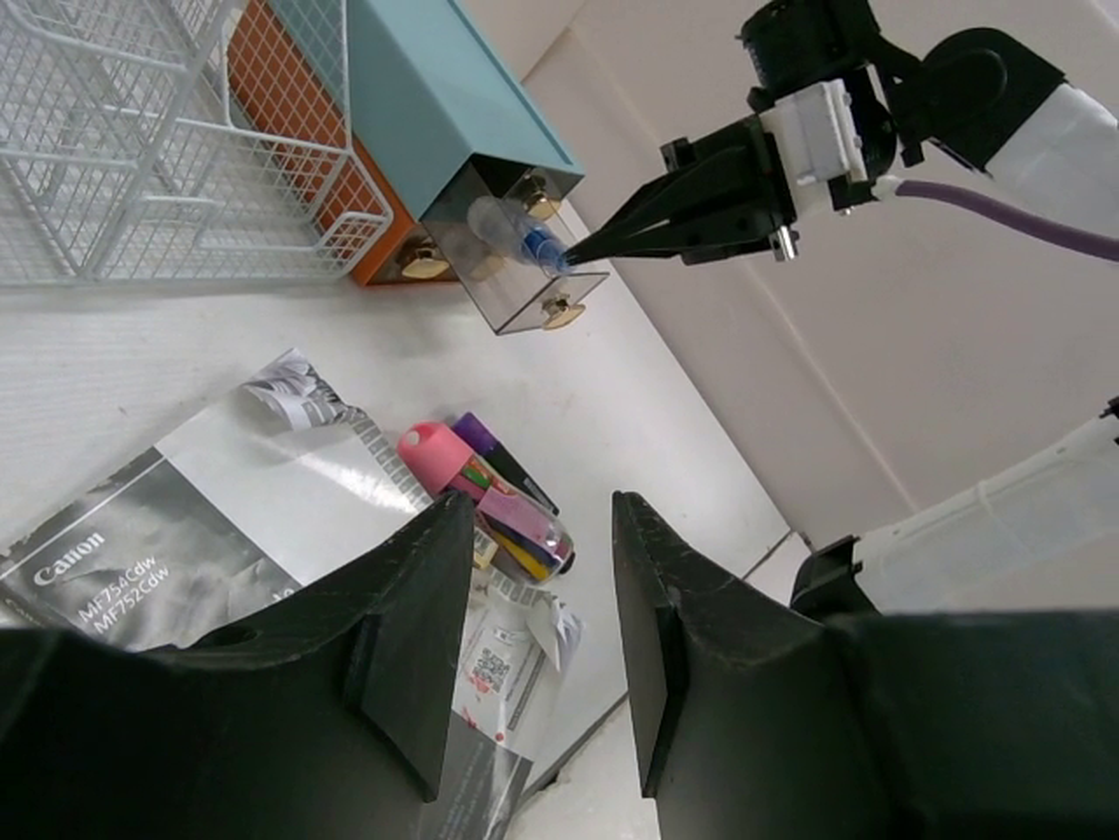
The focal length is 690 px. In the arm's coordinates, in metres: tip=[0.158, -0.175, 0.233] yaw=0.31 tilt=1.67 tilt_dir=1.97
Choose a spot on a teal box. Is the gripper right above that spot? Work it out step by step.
Teal box: at (437, 105)
Spot straight below the gripper: (165, 794)
Gap right in the image: about -0.033 m, ignoring height (the point only appears right of the landing spot because of the viewpoint)
Gap up in the image: about 0.386 m
Image right, in the arm's axes = (cos(yaw), sin(yaw)) = (cos(0.31), sin(0.31)) = (0.952, 0.305)
Image up, in the arm's axes = (-sin(yaw), cos(yaw)) = (-0.305, 0.952)
Move = gap right * image right + gap up * image up = -0.033 * (0.952, 0.305) + 0.386 * (-0.305, 0.952) = (-0.149, 0.357) m
Target = tip + move = (0.158, -0.175) + (-0.149, 0.357) = (0.009, 0.182) m
Distance to move = sqrt((-0.149)^2 + 0.357^2) = 0.387 m
Lined up (within 0.02 m)? 0.387 >= 0.02, so no
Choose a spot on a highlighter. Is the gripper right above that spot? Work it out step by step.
Highlighter: at (437, 455)
Spot straight below the gripper: (165, 794)
Gap right in the image: about 0.073 m
Gap up in the image: about 0.210 m
Image right, in the arm's axes = (cos(yaw), sin(yaw)) = (cos(0.31), sin(0.31)) = (0.952, 0.305)
Image up, in the arm's axes = (-sin(yaw), cos(yaw)) = (-0.305, 0.952)
Move = gap right * image right + gap up * image up = 0.073 * (0.952, 0.305) + 0.210 * (-0.305, 0.952) = (0.005, 0.222) m
Target = tip + move = (0.158, -0.175) + (0.005, 0.222) = (0.163, 0.047) m
Distance to move = sqrt(0.005^2 + 0.222^2) = 0.222 m
Lined up (within 0.02 m)? 0.222 >= 0.02, so no
